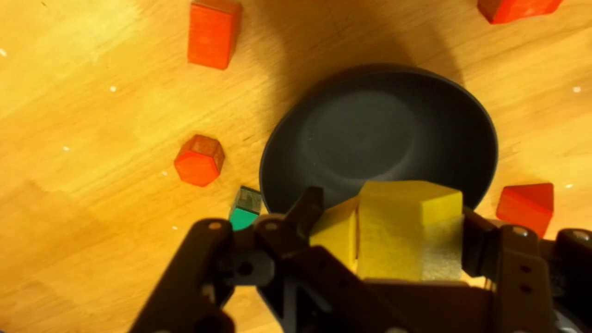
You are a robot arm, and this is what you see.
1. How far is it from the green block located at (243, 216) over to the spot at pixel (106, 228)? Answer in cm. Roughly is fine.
16
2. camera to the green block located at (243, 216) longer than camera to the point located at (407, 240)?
Yes.
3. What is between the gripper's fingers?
It is something yellow and blocky.
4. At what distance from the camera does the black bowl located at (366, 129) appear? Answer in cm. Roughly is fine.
28
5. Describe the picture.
A black gripper holds something yellow and blocky over a black bowl on a wooden surface, with several red blocks and a green one around it.
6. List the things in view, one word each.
bowl, blocks, gripper, table
